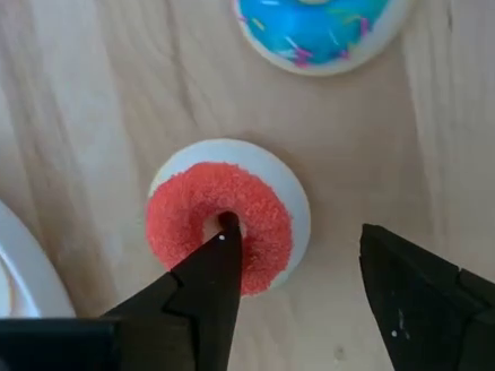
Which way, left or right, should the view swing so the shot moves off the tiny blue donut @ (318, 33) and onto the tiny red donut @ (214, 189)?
Left
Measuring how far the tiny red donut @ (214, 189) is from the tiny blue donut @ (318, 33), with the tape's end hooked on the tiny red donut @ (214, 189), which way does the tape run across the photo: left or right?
Right
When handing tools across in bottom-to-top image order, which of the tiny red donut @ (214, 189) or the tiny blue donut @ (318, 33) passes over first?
The tiny red donut
